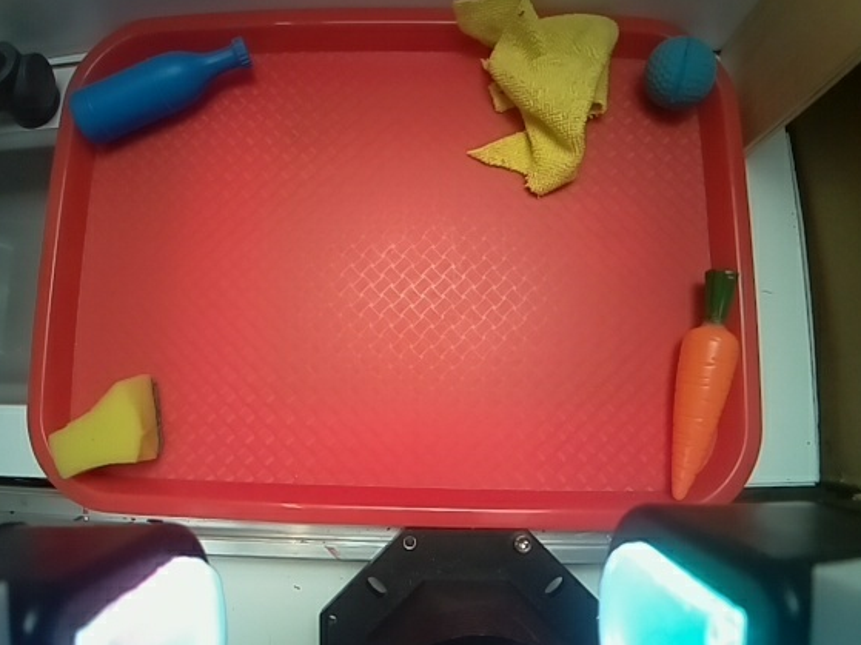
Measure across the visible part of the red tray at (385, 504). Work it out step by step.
Actual span ≈ 40.5 cm
Edges: (44, 256), (752, 279)
Apparent span = √((752 − 44)² + (279 − 256)²) = 708 px
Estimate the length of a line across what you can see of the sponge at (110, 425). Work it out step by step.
Actual span ≈ 6.4 cm
Edges: (48, 439), (156, 415)
Apparent span = √((156 − 48)² + (439 − 415)²) = 111 px
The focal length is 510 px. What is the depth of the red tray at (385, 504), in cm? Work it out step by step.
Distance from the camera = focal length × actual span ÷ apparent span = 510 × 40.5 ÷ 708 = 29.2 cm
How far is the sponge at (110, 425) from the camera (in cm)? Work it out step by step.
Distance from the camera = focal length × actual span ÷ apparent span = 510 × 6.4 ÷ 111 = 29.4 cm
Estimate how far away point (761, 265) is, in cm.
28.9
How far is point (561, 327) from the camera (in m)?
0.29
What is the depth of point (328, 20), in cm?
29.6
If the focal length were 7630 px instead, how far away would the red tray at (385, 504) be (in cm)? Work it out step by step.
Distance from the camera = focal length × actual span ÷ apparent span = 7630 × 40.5 ÷ 708 = 436.5 cm
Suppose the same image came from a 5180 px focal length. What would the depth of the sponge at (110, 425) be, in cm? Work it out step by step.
Distance from the camera = focal length × actual span ÷ apparent span = 5180 × 6.4 ÷ 111 = 298.7 cm
